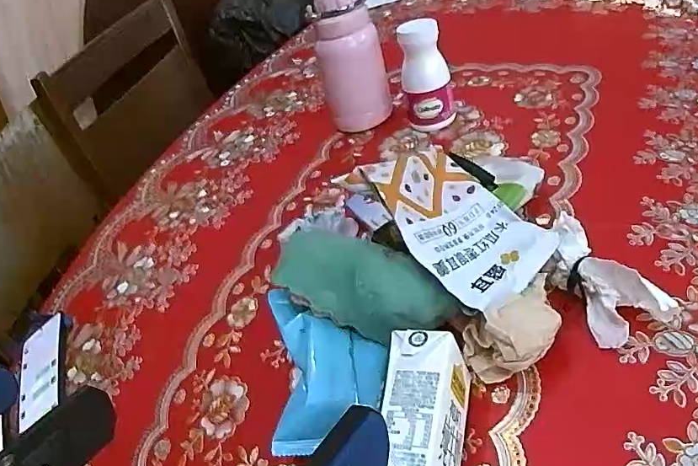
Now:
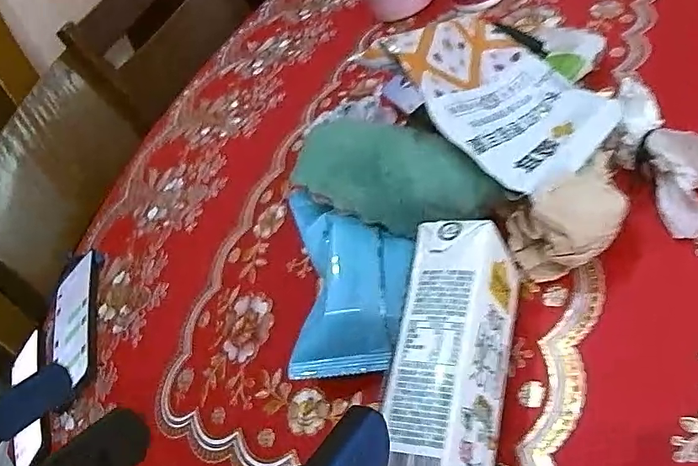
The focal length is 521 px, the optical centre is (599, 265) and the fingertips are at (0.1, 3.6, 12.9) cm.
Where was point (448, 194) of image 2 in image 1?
[414, 306]
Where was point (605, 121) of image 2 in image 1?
[544, 250]
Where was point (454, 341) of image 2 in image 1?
[424, 428]
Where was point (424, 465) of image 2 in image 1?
out of view
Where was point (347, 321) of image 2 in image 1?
[325, 409]
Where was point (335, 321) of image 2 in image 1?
[315, 409]
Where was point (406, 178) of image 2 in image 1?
[378, 291]
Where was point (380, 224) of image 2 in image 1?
[352, 327]
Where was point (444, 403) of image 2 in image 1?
out of view
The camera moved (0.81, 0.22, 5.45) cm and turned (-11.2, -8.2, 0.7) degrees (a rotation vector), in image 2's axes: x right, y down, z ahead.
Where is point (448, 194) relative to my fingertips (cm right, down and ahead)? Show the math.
Same point in image 1: (414, 306)
Lens distortion: too large to triangulate
Depth ≈ 24.4 cm
Right of the camera ≈ -7.3 cm
Down from the camera ≈ -3.4 cm
Offset = (right, down, depth) - fingertips = (-7.3, -3.4, 24.4) - (0.1, 3.6, 12.9) = (-7.4, -7.0, 11.5) cm
Between the fingers? no
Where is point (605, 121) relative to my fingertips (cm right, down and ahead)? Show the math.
Same point in image 1: (544, 250)
Lens distortion: too large to triangulate
Depth ≈ 25.7 cm
Right of the camera ≈ 0.3 cm
Down from the camera ≈ -7.3 cm
Offset = (right, down, depth) - fingertips = (0.3, -7.3, 25.7) - (0.1, 3.6, 12.9) = (0.2, -10.9, 12.8) cm
Between the fingers? no
